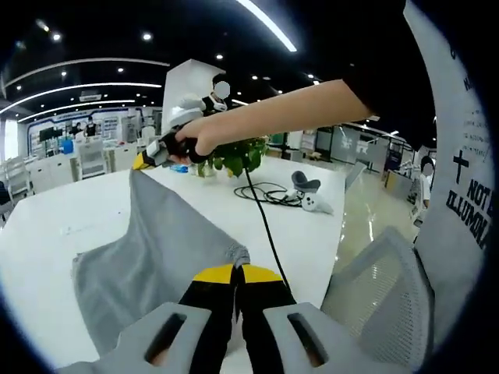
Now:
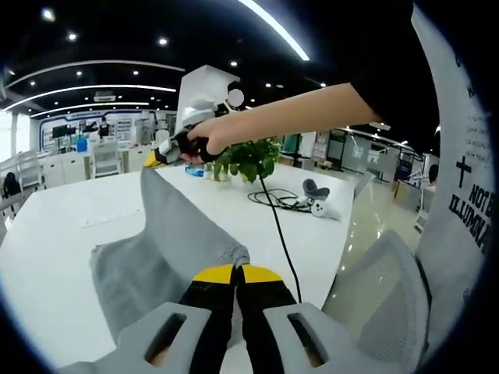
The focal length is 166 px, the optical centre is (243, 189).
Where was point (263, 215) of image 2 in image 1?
[251, 211]
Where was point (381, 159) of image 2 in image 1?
[370, 149]
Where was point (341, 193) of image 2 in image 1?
[332, 185]
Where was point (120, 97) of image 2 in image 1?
[106, 95]
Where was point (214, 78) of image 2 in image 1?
[199, 71]
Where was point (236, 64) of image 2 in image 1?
[222, 57]
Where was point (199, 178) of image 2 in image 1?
[184, 174]
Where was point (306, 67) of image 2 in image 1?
[293, 58]
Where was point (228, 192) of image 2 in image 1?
[213, 187]
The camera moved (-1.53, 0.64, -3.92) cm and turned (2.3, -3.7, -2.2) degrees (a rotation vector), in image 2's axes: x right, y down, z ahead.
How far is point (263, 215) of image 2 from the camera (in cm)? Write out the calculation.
Same point in image 1: (251, 211)
Lens distortion: small
With the camera's turn undone = (251, 211) rotated by (-2.3, 3.7, 2.2) degrees = (261, 218)
Parallax in y = 218 - 215 = 3 px, too small to triangulate
Estimated depth: about 60.7 cm
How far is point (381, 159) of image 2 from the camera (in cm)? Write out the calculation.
Same point in image 1: (370, 149)
Lens distortion: too large to triangulate
Estimated depth: about 456.2 cm
